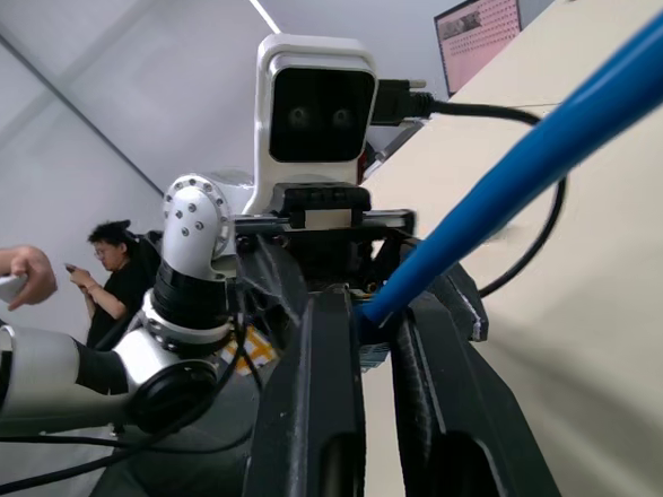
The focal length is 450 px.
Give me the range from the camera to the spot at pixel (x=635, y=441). approx. 19.9 centimeters
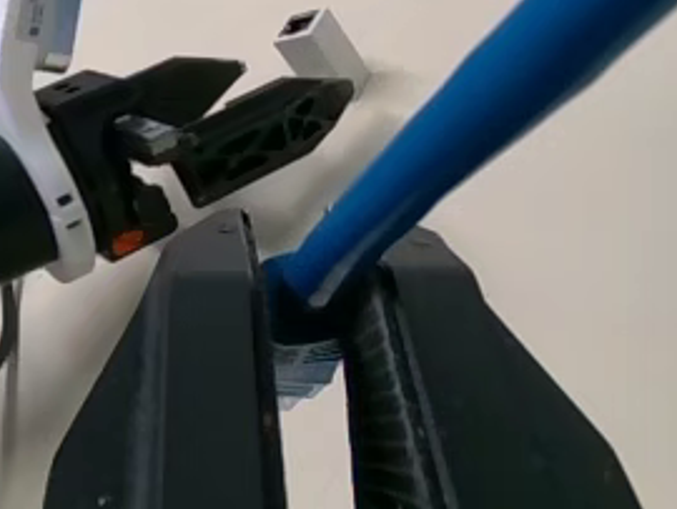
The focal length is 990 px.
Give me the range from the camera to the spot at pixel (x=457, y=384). approx. 7.1 centimeters
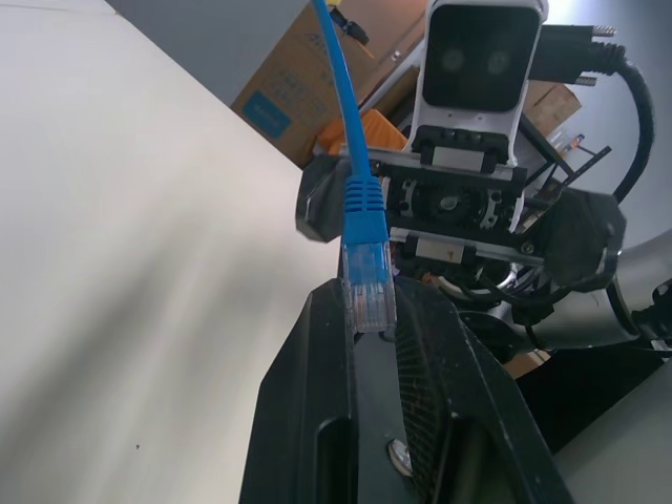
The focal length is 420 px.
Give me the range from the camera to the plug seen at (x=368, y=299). approx. 9.0 centimeters
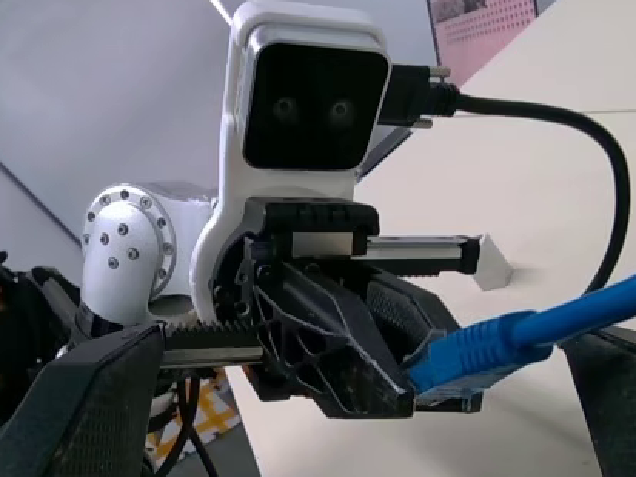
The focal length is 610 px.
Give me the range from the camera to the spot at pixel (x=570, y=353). approx. 9.3 centimeters
